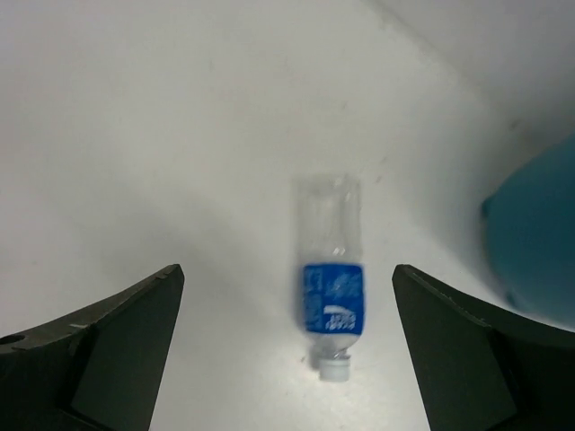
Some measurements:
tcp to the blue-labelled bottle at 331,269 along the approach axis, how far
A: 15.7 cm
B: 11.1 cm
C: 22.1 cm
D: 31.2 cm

B

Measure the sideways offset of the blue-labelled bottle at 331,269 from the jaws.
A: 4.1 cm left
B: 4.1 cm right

B

